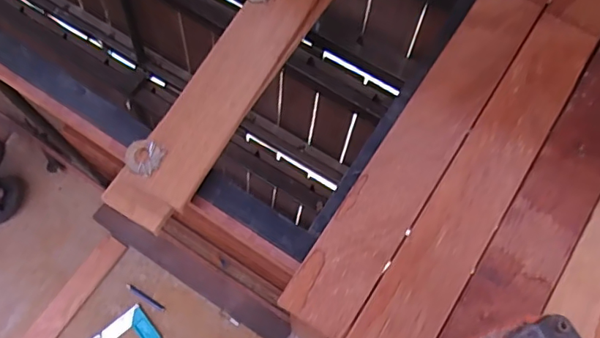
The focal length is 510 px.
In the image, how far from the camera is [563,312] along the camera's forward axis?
45.1 cm

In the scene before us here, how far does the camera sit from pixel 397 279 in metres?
0.461

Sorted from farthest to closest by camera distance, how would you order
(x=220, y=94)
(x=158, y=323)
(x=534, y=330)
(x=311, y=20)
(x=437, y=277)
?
1. (x=158, y=323)
2. (x=311, y=20)
3. (x=220, y=94)
4. (x=437, y=277)
5. (x=534, y=330)

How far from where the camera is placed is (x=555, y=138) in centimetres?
51.6

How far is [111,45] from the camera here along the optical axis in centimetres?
120.8

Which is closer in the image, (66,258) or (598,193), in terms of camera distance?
(598,193)

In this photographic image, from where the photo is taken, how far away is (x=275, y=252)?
483 mm

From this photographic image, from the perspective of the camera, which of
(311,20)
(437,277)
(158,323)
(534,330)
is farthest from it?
(158,323)

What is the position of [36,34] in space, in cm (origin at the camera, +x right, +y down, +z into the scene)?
(-68.6, -34.8, 133.1)

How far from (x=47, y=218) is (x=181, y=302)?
432 mm

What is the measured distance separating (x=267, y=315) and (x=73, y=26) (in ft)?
2.780

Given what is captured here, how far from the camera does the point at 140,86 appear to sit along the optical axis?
46.96 inches

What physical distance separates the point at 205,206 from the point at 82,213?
0.977 metres

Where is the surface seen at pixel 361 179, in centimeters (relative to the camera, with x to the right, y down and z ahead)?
(6.0, 1.0, 49.6)

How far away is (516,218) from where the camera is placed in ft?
1.586

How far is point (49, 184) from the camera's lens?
1.352m

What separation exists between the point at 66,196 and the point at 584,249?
4.096 ft

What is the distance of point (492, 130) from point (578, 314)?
18.8cm

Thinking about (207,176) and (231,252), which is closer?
(207,176)

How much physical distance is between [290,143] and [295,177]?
0.241 ft

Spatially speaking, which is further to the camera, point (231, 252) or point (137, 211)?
point (231, 252)

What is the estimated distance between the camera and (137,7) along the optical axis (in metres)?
1.049

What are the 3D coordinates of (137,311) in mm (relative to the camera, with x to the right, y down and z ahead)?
(-405, 353, 1245)
